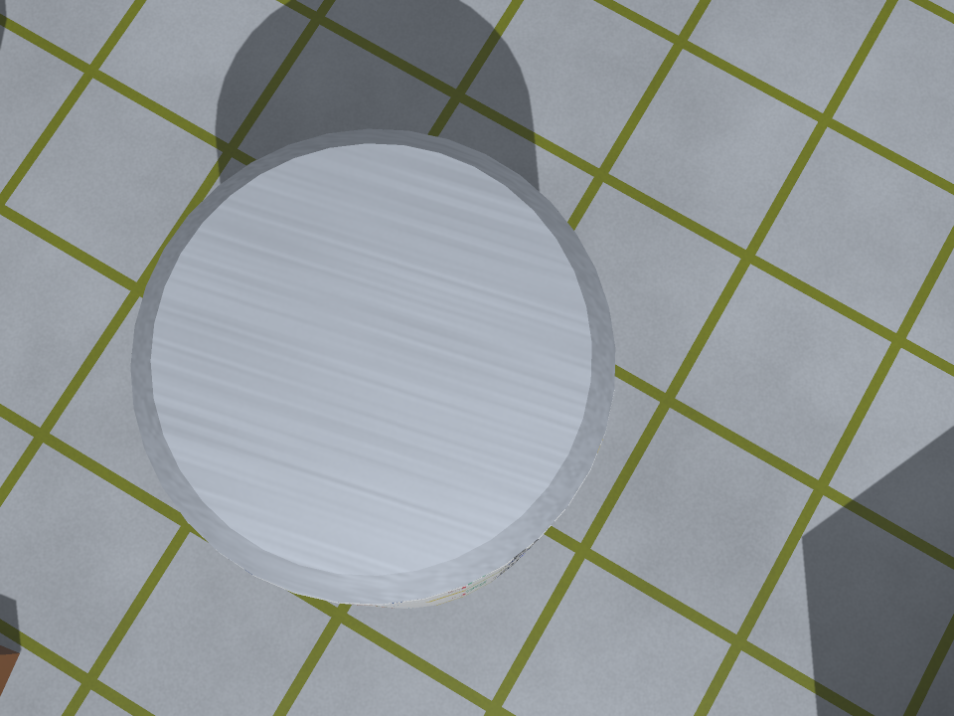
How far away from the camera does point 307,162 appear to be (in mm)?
194

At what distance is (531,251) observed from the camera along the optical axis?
192mm

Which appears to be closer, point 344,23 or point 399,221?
point 399,221

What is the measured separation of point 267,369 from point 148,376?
1.8 centimetres

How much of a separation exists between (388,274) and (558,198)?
126mm

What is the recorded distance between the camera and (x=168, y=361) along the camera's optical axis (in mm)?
188

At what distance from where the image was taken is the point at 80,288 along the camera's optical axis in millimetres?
303

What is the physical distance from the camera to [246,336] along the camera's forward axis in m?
0.19

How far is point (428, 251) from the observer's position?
19.2cm

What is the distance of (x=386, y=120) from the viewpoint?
312mm

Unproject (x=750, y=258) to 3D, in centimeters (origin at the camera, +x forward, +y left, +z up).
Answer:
(30.6, -6.7, 2.4)

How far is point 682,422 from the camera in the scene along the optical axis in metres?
0.30

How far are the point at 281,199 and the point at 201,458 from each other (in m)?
0.04

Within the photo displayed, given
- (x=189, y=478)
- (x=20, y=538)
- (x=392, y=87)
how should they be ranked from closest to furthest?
(x=189, y=478) → (x=20, y=538) → (x=392, y=87)

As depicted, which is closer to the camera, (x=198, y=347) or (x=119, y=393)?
(x=198, y=347)

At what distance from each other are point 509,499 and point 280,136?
0.16 m

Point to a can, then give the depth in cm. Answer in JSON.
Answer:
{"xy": [374, 368], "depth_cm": 18.8}

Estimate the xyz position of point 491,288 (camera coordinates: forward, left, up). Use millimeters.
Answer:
(191, -2, 10)
